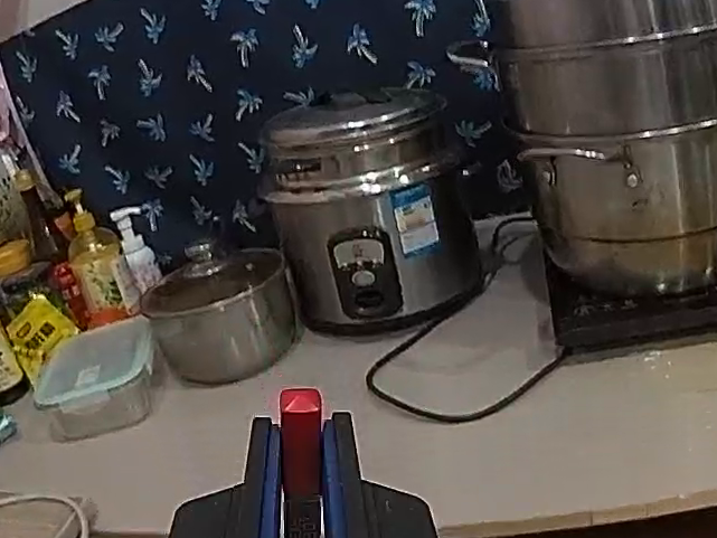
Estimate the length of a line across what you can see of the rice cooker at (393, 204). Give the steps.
True span ≈ 22.0 cm
Edges: (276, 227), (462, 192)
Apparent span = √((462 - 276)² + (227 - 192)²) = 189 px
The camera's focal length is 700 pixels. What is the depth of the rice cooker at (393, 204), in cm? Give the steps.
Distance from the camera = focal length × true span / apparent span = 700 × 22.0 / 189 = 81.5 cm
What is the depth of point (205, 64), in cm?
103.1
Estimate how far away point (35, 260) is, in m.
1.032
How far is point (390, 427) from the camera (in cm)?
64.4
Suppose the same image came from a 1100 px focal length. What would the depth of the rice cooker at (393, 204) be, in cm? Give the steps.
Distance from the camera = focal length × true span / apparent span = 1100 × 22.0 / 189 = 128.0 cm
